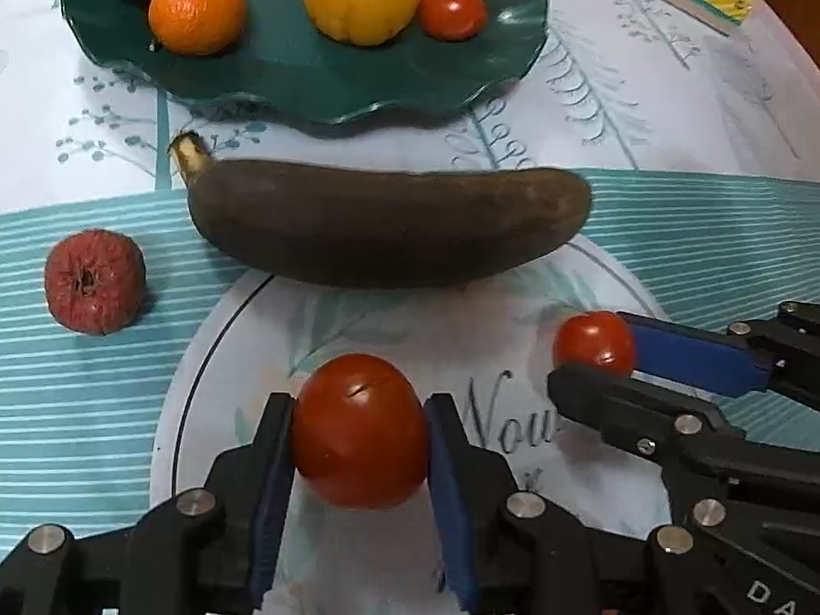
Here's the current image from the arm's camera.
Reading the image from its right edge, does the red tomato at pixel (356, 420) come later than the small orange at pixel (198, 3)?
no

If I'm looking into the lens and want the small orange at pixel (198, 3) moved next to the red tomato at pixel (356, 420), do I move it to my right or left?
left

Tapping the green plate at pixel (284, 66) on its right edge sends it which way, away from the centre or toward the centre of the image?
away from the centre

Suppose the picture is shown in a mirror. Does the green plate at pixel (284, 66) then appear on the right?
yes

Under the convention that brightness falls off with distance from the lens in a depth image, which object shows up more dimly, the small orange at pixel (198, 3) or the red tomato at pixel (356, 420)?
the small orange

